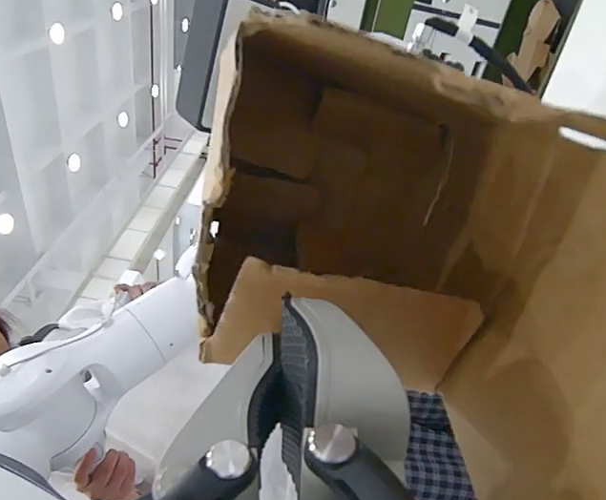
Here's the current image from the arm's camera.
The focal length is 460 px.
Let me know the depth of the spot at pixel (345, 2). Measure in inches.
approx. 59.1 inches
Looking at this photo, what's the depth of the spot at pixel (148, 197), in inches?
approx. 272.9 inches
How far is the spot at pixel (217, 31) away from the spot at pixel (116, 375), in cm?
approx. 39.8 centimetres
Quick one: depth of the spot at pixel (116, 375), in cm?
approx. 49.5 centimetres
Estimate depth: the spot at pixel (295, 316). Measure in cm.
approx. 11.1 centimetres
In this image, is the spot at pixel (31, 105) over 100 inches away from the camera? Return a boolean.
true
